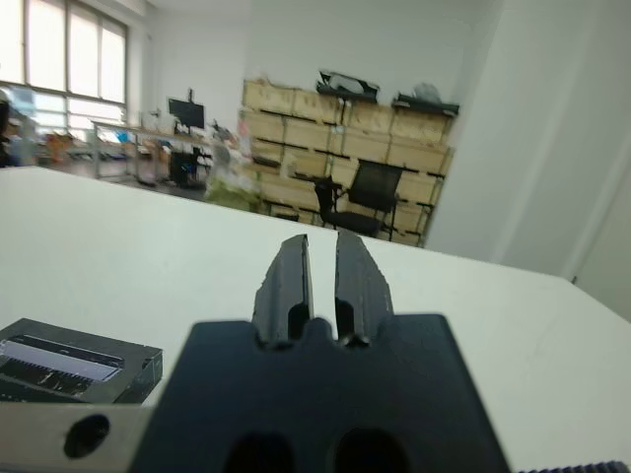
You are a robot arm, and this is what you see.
[request] Say the depth of the lid at (x=80, y=362). Measure in metres. Use a full sentence.
[reply] In this image, the depth of the lid at (x=80, y=362) is roughly 0.19 metres.
[request] what is distance of the spot at (x=311, y=157) to the camera
Measure in metres. Use a full sentence.
[reply] The distance between the camera and the spot at (x=311, y=157) comes out to 2.90 metres.
[request] Is the spot at (x=358, y=75) nearer than 6.2 metres to the camera or not?
[reply] yes
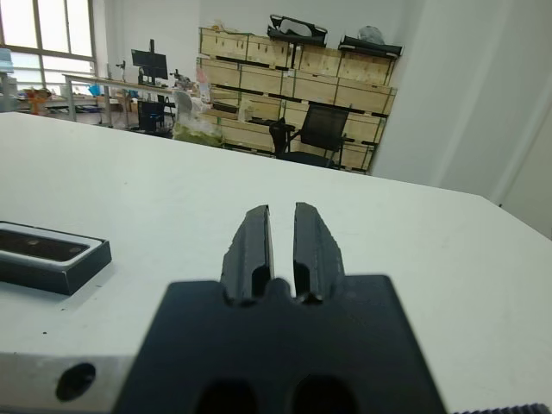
[request] Say the depth of the box at (x=47, y=253). Measure in metres. Use a full sentence.
[reply] In this image, the depth of the box at (x=47, y=253) is roughly 0.19 metres.
[request] what is distance of the office chair at (x=315, y=137) to the camera
Measure in metres. Use a full sentence.
[reply] The distance between the camera and the office chair at (x=315, y=137) comes out to 2.55 metres.
[request] Is the spot at (x=406, y=252) nearer than 0.1 metres to the camera or not?
[reply] no
